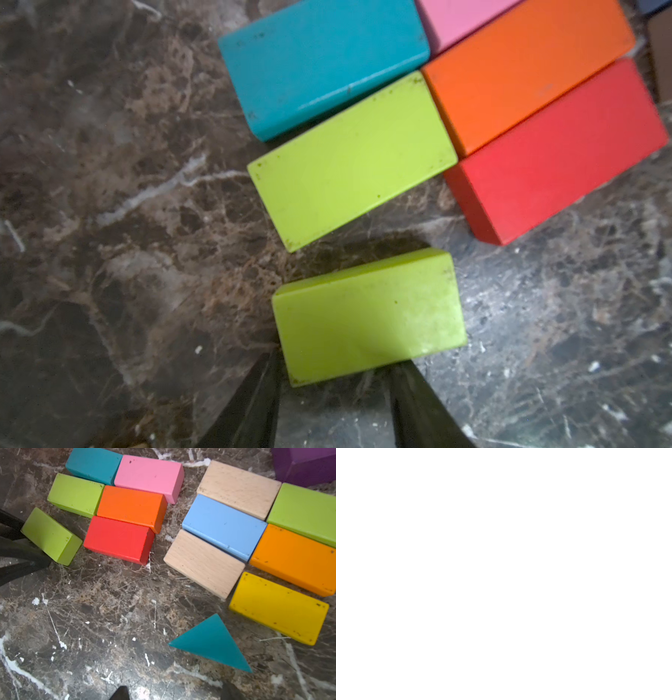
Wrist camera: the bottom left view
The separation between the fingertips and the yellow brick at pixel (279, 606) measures nine centimetres.
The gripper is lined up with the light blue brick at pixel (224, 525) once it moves four centimetres right and seven centimetres up.
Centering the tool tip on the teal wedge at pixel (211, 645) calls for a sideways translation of two centimetres right.
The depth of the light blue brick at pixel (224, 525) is fourteen centimetres.
